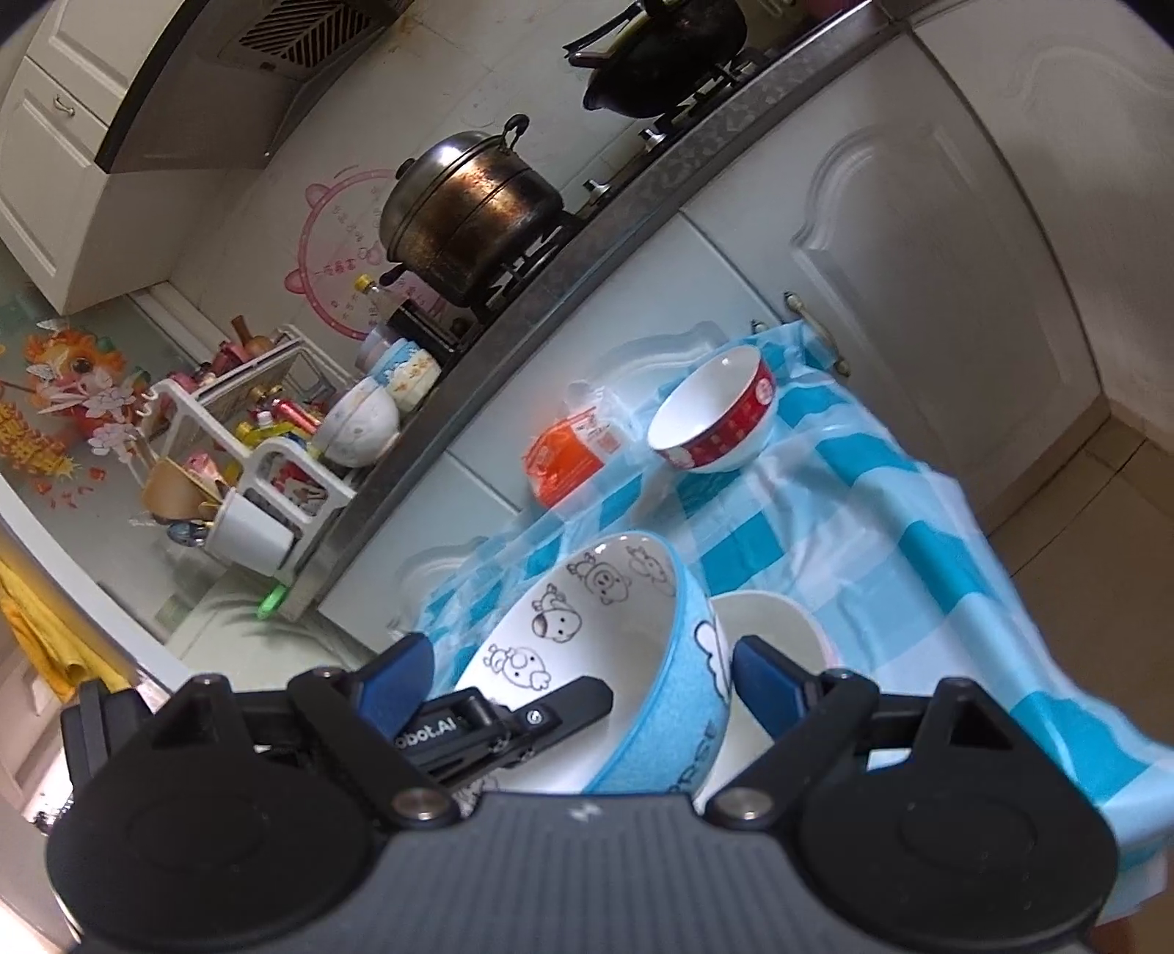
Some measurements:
The camera sees the steel pot at x=467, y=207 at a depth of 613 mm.
The camera sees the small red bowl at x=690, y=439 at a depth of 344 mm.
The small red bowl at x=690, y=439 measures 93 mm across.
